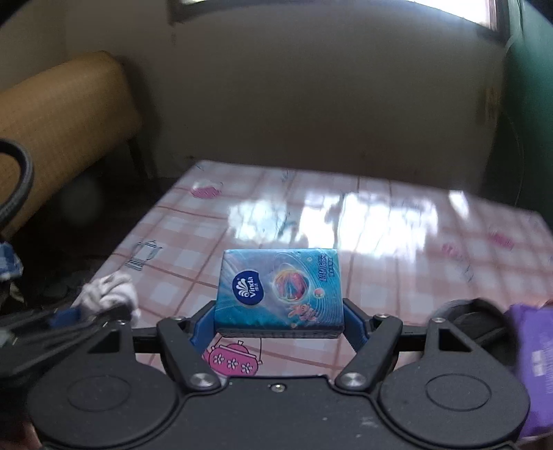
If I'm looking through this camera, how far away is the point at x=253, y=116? 97.0 centimetres
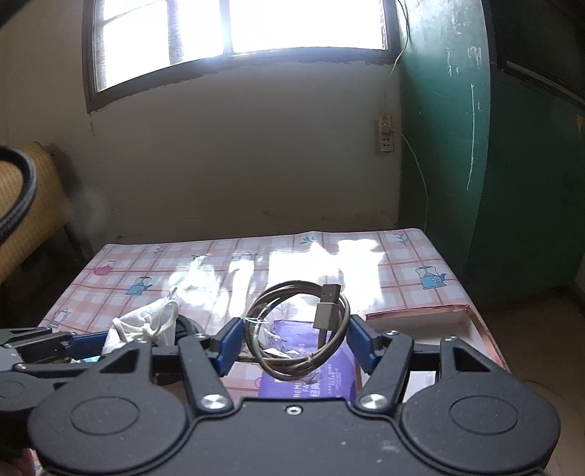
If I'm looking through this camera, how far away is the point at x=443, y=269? 46.2 centimetres
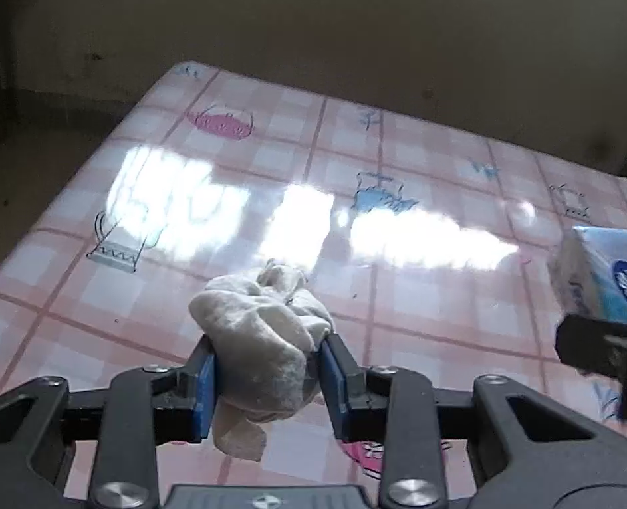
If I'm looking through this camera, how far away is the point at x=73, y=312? 26.6 centimetres
